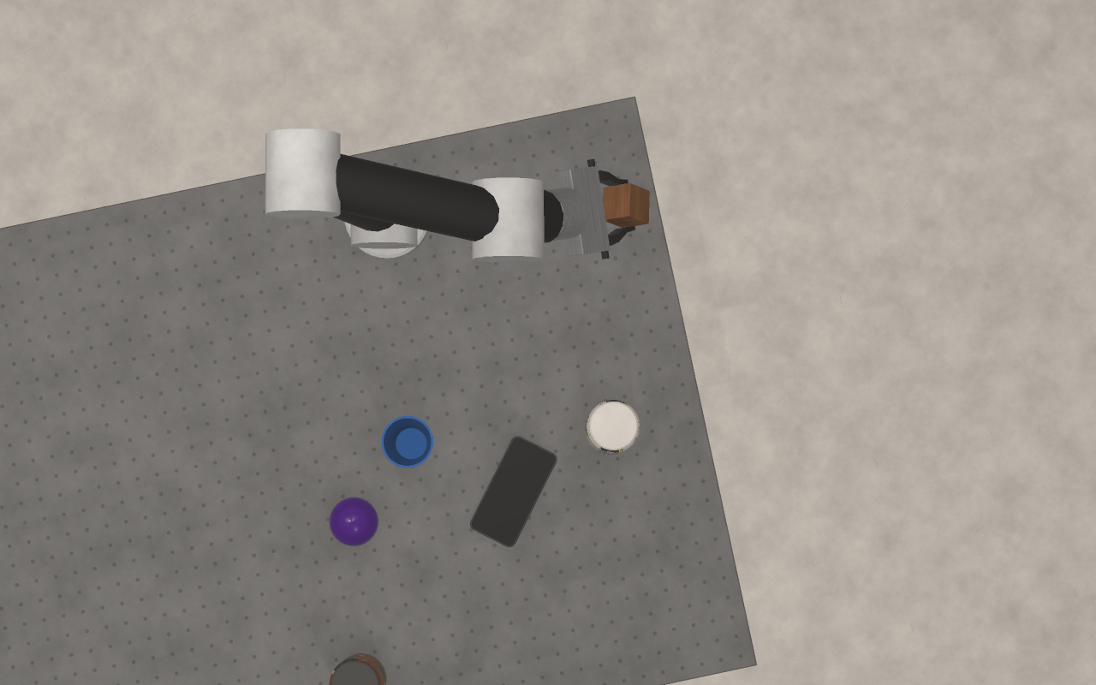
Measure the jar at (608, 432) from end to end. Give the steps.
Physical span ~ 7.1 cm
Opposite edges: (600, 451), (624, 402)
Span in pixels = sqrt((624 - 600)**2 + (451 - 402)**2) = 55 px
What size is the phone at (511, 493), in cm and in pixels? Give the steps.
Physical span ~ 14.1 cm
Opposite edges: (489, 538), (536, 445)
Span in pixels = sqrt((536 - 489)**2 + (538 - 445)**2) = 104 px
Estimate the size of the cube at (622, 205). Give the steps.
Physical span ~ 5.9 cm
Opposite edges: (604, 205), (648, 205)
Span in pixels = 648 - 604 = 44 px
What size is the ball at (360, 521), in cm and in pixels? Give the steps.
Physical span ~ 6.5 cm
Opposite edges: (329, 521), (378, 521)
Span in pixels = 378 - 329 = 49 px
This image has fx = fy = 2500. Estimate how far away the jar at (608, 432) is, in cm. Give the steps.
Distance = focal length * physical span / span in pixels = 2500 * 7.1 / 55 = 322.7 cm
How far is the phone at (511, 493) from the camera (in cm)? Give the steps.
Distance = focal length * physical span / span in pixels = 2500 * 14.1 / 104 = 338.9 cm
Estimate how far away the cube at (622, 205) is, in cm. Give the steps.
Distance = focal length * physical span / span in pixels = 2500 * 5.9 / 44 = 335.2 cm
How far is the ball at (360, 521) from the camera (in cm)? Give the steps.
Distance = focal length * physical span / span in pixels = 2500 * 6.5 / 49 = 331.6 cm
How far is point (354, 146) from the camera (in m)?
4.157
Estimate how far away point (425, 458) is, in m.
3.299
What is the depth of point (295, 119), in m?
4.160
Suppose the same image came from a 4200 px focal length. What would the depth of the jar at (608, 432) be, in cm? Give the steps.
Distance = focal length * physical span / span in pixels = 4200 * 7.1 / 55 = 542.2 cm
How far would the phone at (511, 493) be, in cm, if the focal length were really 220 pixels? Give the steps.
Distance = focal length * physical span / span in pixels = 220 * 14.1 / 104 = 29.8 cm
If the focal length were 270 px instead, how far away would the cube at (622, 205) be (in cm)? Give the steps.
Distance = focal length * physical span / span in pixels = 270 * 5.9 / 44 = 36.2 cm
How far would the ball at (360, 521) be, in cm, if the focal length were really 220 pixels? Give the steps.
Distance = focal length * physical span / span in pixels = 220 * 6.5 / 49 = 29.2 cm
